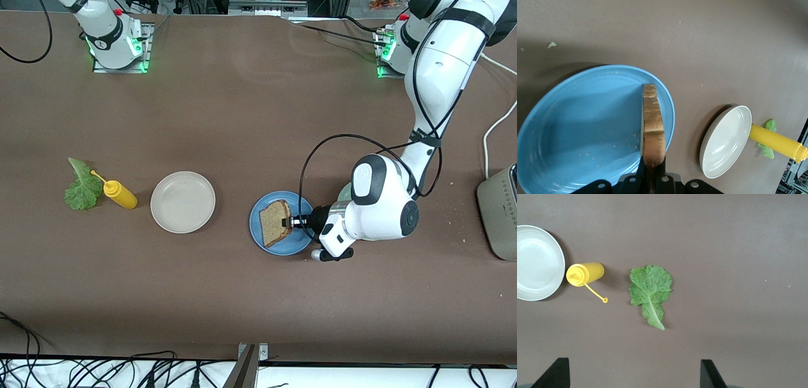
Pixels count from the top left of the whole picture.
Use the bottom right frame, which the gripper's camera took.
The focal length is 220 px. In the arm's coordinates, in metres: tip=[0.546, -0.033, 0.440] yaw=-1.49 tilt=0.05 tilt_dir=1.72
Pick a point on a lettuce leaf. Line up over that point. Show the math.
Lettuce leaf: at (650, 289)
Spot straight below the gripper: (654, 286)
Gap right in the picture ~ -0.009 m
Gap up in the picture ~ -0.007 m
Picture right, in the arm's axes = (cos(yaw), sin(yaw)) = (cos(-1.49), sin(-1.49)) = (0.081, -0.997)
Picture up, in the arm's axes = (-sin(yaw), cos(yaw)) = (0.997, 0.081)
Move = gap right * picture right + gap up * picture up = -0.009 * (0.081, -0.997) + (-0.007) * (0.997, 0.081) = (-0.008, 0.008) m
New position = tip + move = (0.546, -0.033) + (-0.008, 0.008) = (0.538, -0.025) m
Distance to move = sqrt((-0.008)**2 + 0.008**2) = 0.011 m
Lined up to begin with (within 0.02 m)? 0.011 < 0.02, so yes
